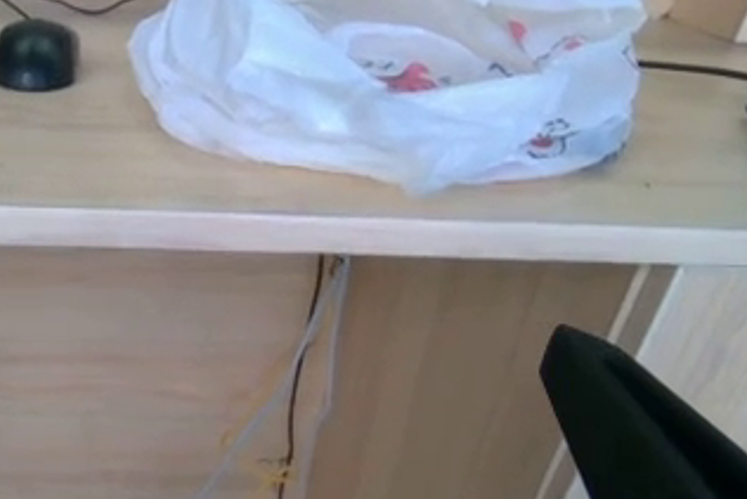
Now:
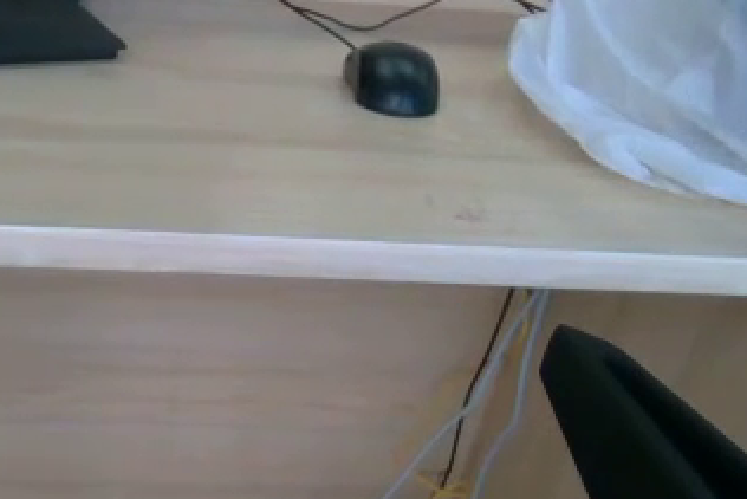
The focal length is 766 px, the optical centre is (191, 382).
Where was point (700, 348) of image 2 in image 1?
[433, 327]
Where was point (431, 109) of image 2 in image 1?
[64, 84]
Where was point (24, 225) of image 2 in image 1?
out of view
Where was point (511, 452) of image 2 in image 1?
[329, 438]
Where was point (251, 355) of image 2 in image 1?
[70, 341]
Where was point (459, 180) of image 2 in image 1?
[8, 150]
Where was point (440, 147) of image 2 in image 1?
[29, 120]
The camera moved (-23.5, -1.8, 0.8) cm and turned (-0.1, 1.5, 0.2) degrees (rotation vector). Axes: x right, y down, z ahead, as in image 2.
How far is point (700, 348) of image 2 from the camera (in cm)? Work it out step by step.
Same point in image 1: (433, 327)
Lens distortion: too large to triangulate
Depth ≈ 61.0 cm
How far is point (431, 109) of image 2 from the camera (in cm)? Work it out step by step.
Same point in image 1: (64, 84)
Lens distortion: small
With the camera's turn undone = (64, 84) rotated by (0.1, -1.5, -0.2) degrees = (42, 82)
Disparity in x = 42 - 431 = -389 px
Pixels from centre = 42 - 191 = -149 px
Depth = (focal length * move right - pixels from centre * move ahead) / disparity = (766 * (-23.5) - (-149) * 0.8) / (-389) = (-18001 - (-119.2)) / (-389) = -17881.8 / (-389) = 46.0 cm
